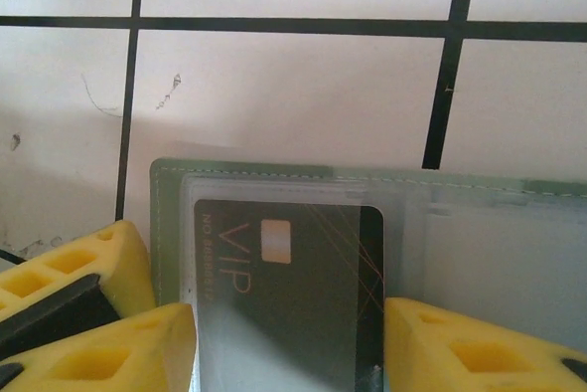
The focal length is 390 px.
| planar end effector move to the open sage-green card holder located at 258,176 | 7 mm to the left and 24 mm up |
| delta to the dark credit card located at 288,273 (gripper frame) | 1 mm to the right, 4 mm up and 13 mm forward |
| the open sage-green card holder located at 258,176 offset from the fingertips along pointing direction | 30 mm |
